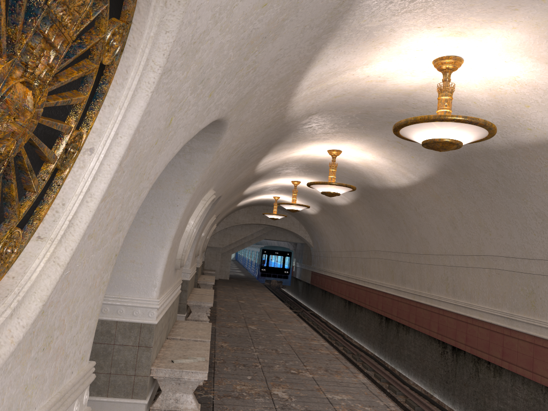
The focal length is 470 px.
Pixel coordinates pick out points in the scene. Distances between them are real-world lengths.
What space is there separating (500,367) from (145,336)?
6.43m

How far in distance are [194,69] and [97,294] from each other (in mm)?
1119

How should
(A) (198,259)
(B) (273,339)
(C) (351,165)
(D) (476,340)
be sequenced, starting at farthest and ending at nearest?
(A) (198,259), (C) (351,165), (B) (273,339), (D) (476,340)

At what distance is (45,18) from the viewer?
810mm

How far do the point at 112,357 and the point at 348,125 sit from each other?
4.90 metres

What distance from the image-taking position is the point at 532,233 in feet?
23.6

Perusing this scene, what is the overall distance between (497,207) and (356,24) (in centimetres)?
528

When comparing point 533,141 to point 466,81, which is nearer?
point 466,81

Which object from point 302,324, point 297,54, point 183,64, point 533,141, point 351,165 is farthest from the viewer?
point 302,324

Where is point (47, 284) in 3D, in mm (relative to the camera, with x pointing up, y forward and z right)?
(-198, 1191, -569)

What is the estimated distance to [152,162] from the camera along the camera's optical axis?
2334mm

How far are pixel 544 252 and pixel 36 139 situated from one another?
25.0ft

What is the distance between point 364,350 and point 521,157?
9.85 meters

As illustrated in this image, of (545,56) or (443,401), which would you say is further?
(443,401)

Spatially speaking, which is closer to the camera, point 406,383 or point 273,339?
point 273,339

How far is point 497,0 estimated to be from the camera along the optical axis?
12.2 feet

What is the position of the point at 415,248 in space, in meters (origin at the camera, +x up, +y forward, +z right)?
(-1.06, 11.64, 3.47)

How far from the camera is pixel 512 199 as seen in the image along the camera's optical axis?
7.24 metres

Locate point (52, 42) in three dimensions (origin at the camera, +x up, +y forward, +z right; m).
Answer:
(0.30, 0.86, -0.40)

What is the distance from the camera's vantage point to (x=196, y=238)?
432 inches

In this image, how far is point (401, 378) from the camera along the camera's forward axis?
462 inches

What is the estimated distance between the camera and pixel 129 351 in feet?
16.3

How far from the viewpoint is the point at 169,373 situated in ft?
16.6
